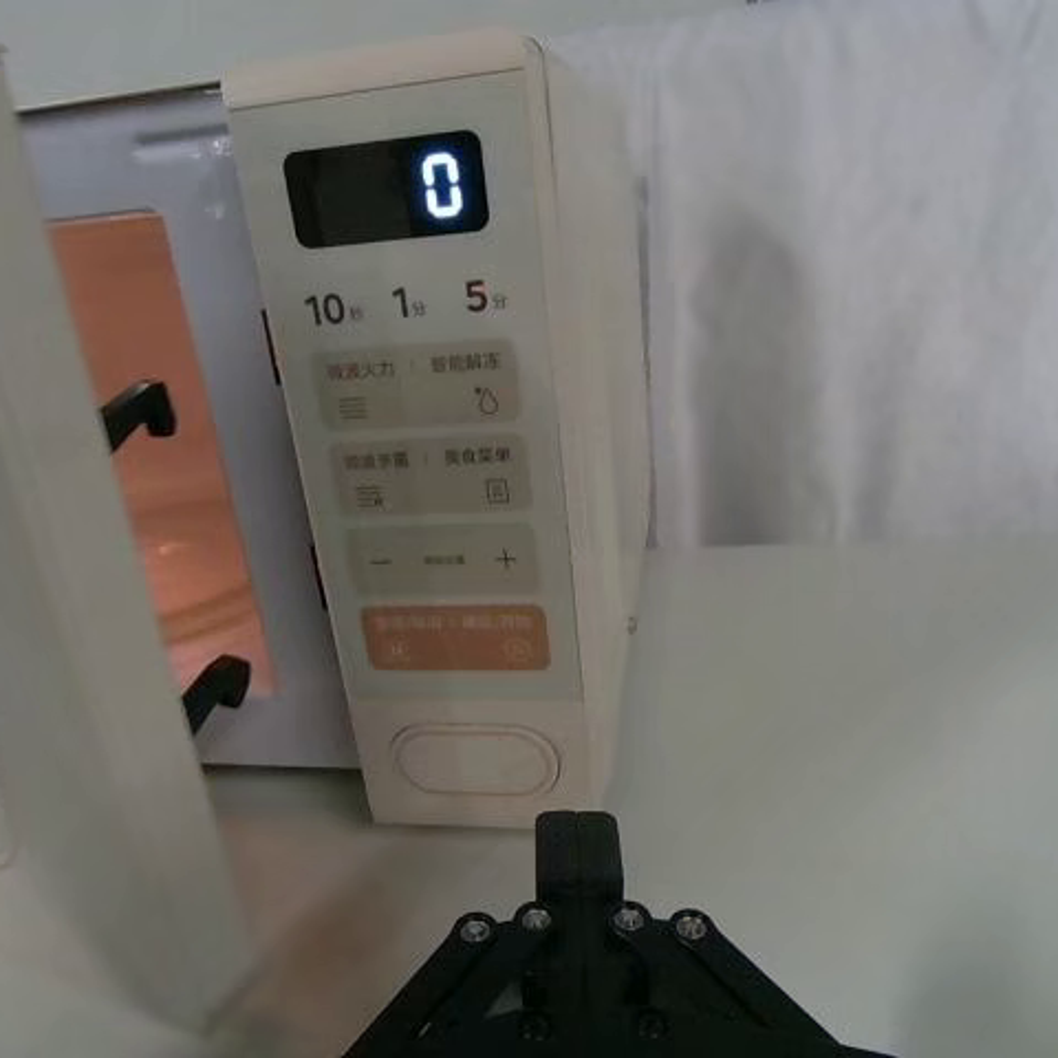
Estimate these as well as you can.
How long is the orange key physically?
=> 5.8 centimetres.
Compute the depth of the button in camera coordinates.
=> Depth: 28.8 centimetres.
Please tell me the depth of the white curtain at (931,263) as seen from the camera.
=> It's roughly 52.4 centimetres from the lens.
